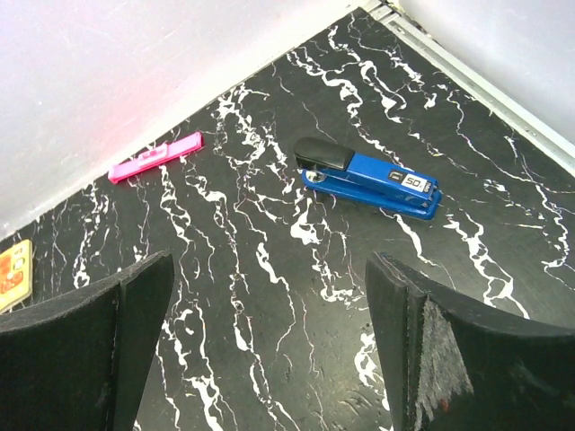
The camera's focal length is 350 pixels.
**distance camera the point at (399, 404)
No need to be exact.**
109 millimetres

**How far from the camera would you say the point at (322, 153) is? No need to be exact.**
353 millimetres

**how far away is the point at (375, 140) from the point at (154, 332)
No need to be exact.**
342 millimetres

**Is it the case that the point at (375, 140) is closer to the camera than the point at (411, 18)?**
Yes

